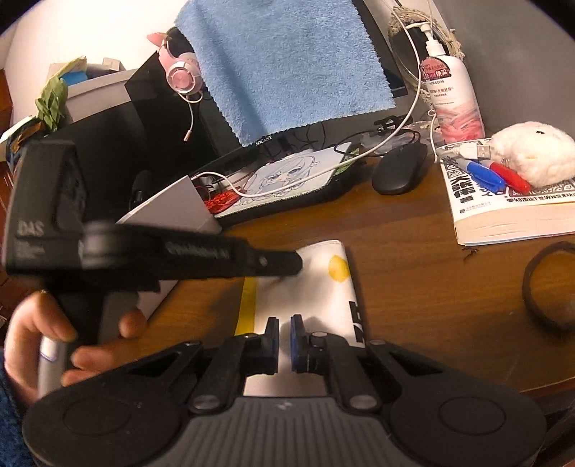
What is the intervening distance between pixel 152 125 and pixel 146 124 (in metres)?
0.030

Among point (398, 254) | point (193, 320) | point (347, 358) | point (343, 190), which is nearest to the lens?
point (347, 358)

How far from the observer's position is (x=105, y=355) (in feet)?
0.411

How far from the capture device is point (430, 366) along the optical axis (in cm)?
6.6

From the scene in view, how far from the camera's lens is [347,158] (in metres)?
0.371

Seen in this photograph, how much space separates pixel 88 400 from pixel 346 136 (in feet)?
2.065

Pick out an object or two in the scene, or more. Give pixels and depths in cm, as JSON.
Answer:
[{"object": "shopping bag", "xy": [316, 287], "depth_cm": 17.7}]

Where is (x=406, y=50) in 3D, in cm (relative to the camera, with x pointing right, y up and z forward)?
(22.2, 38.5, 33.5)

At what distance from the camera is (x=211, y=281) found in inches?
12.25

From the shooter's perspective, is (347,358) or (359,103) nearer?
(347,358)

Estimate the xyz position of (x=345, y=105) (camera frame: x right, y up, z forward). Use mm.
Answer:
(111, 286, 424)

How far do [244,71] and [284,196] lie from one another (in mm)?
309

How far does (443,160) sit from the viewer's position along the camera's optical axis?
0.795 feet

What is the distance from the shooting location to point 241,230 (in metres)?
0.415

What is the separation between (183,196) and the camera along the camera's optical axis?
1.297 feet

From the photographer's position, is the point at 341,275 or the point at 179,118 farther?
the point at 179,118

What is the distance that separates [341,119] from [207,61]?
305mm

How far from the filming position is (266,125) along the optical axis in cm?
49.5
